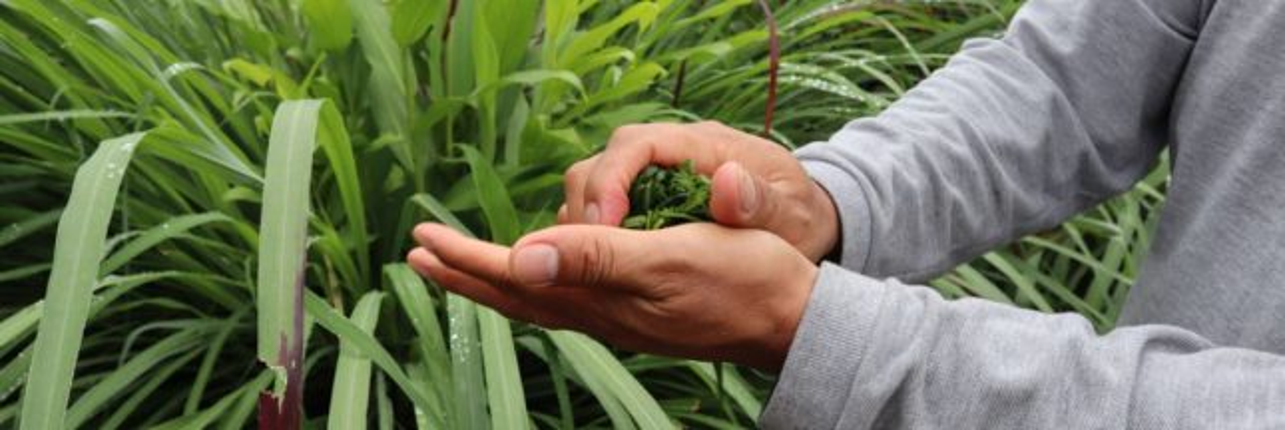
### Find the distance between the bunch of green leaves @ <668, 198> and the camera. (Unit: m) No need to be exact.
~1.05 meters

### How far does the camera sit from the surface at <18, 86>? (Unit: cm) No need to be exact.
~141 centimeters

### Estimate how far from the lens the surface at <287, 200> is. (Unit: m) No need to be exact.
~1.05 meters

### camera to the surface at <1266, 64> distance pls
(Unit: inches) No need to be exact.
~45 inches

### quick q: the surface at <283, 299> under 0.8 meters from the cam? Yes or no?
no

